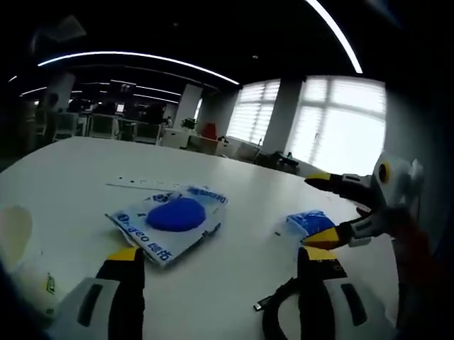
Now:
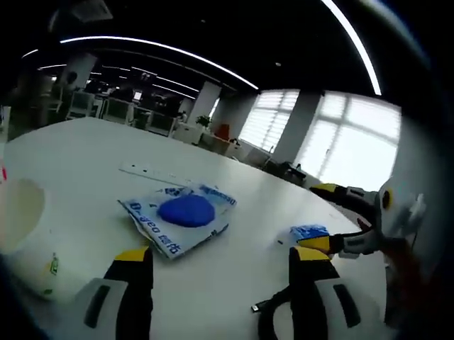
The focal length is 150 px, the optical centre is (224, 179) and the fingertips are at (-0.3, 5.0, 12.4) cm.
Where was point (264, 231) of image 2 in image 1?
[259, 224]
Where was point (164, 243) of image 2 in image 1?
[154, 251]
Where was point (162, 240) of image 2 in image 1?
[152, 249]
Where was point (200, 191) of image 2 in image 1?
[188, 193]
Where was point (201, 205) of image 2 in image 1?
[191, 207]
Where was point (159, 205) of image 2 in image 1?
[148, 213]
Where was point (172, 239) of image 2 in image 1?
[162, 246]
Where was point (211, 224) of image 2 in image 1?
[202, 226]
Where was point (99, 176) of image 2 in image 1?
[87, 193]
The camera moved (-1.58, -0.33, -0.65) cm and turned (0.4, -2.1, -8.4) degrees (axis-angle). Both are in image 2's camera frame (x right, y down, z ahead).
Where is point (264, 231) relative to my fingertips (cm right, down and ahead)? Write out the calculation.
Match in image 1: (259, 224)
Lens distortion: small
Corrected for the turn = (259, 224) rotated by (-0.4, 2.1, 8.4) degrees = (258, 231)
Disparity in x = 258 − 264 = -6 px, too small to triangulate
Depth by eye ≈ 31.6 cm
Right of the camera ≈ 9.0 cm
Down from the camera ≈ 11.6 cm
Offset = (right, down, depth) − fingertips = (9.0, 11.6, 31.6) − (-0.3, 5.0, 12.4) = (9.3, 6.6, 19.2) cm
Between the fingers? no
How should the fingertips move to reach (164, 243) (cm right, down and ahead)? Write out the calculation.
Match in image 1: (154, 251)
Lens distortion: too large to triangulate
Depth by eye ≈ 15.4 cm
Right of the camera ≈ -7.0 cm
Down from the camera ≈ 7.4 cm
Offset = (right, down, depth) − fingertips = (-7.0, 7.4, 15.4) − (-0.3, 5.0, 12.4) = (-6.7, 2.4, 3.0) cm
Between the fingers? no
